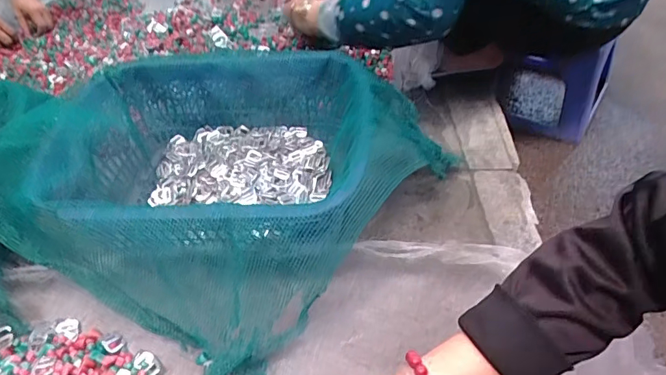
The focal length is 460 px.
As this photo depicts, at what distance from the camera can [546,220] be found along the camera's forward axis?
86.6 cm

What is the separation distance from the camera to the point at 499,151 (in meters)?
0.806

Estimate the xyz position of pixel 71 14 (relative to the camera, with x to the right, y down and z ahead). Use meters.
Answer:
(-0.693, -0.458, 1.225)

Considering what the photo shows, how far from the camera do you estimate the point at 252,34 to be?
1.079m

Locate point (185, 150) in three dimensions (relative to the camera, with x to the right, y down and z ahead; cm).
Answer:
(-25.5, -6.5, 80.2)

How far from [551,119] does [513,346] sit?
91.5 centimetres

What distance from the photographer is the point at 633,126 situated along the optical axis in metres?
1.082

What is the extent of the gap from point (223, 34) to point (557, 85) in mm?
878

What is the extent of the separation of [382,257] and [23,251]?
457 millimetres

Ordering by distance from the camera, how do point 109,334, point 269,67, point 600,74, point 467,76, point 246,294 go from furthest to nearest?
point 600,74 → point 467,76 → point 269,67 → point 109,334 → point 246,294

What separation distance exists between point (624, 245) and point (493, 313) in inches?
3.85

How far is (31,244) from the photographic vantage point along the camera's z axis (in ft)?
1.905

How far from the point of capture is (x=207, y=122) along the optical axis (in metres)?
0.807

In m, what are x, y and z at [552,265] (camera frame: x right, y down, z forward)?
(0.156, 0.056, 0.328)

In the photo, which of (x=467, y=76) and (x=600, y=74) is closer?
(x=467, y=76)

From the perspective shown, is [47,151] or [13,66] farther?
[13,66]

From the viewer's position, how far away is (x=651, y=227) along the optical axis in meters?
0.289

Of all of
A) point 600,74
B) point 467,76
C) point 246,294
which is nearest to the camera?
point 246,294

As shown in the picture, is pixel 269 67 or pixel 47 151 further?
pixel 269 67

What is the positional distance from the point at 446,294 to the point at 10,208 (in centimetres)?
55.5

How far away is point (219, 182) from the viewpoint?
733 millimetres

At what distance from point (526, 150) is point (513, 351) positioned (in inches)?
29.77

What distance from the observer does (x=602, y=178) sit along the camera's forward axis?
3.123ft
